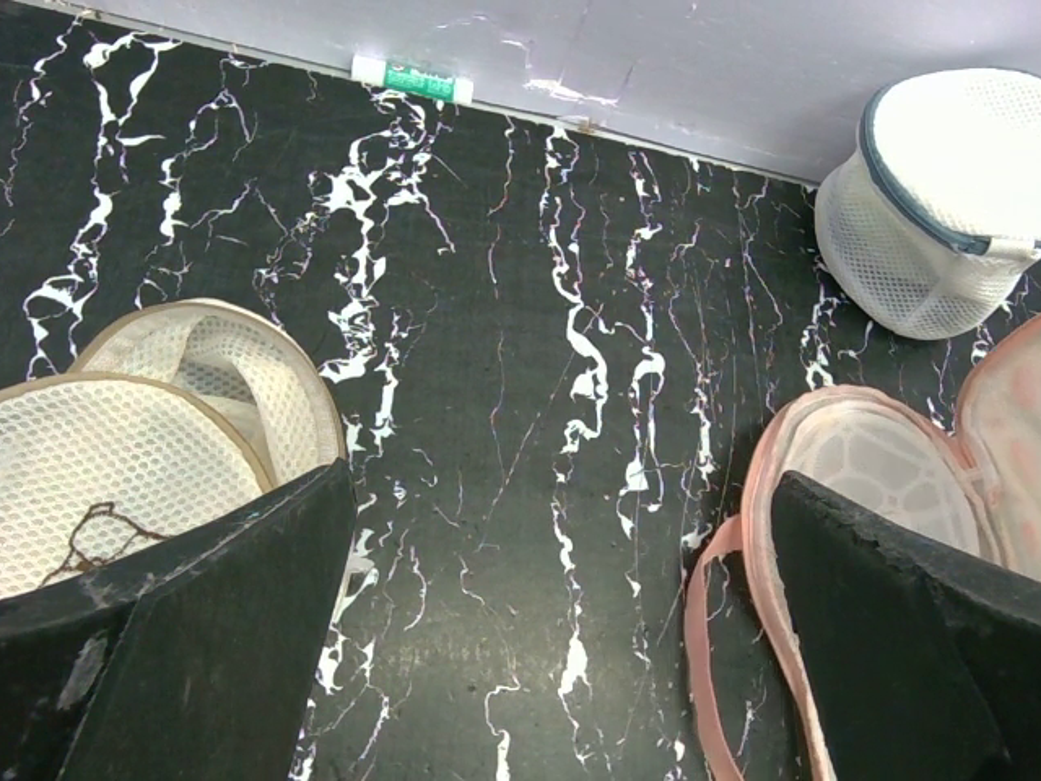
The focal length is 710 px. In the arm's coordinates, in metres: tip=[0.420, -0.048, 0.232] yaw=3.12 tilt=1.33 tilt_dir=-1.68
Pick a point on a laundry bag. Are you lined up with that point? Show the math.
Laundry bag: at (970, 187)
Where the gripper would land if it went straight down: (418, 619)
Error right in the picture ≈ 0.294 m
Error up in the picture ≈ 0.248 m
Picture right, in the arm's axes = (cos(yaw), sin(yaw)) = (cos(3.12), sin(3.12)) = (-1.000, 0.022)
Picture up, in the arm's axes = (-sin(yaw), cos(yaw)) = (-0.022, -1.000)
Move = error right × picture right + error up × picture up = 0.294 × (-1.000, 0.022) + 0.248 × (-0.022, -1.000) = (-0.299, -0.242) m
Target = tip + move = (0.420, -0.048) + (-0.299, -0.242) = (0.121, -0.290) m
Length of the move = √((-0.299)² + (-0.242)²) = 0.385 m
Lined up (within 0.02 m)? 0.385 ≥ 0.02, so no
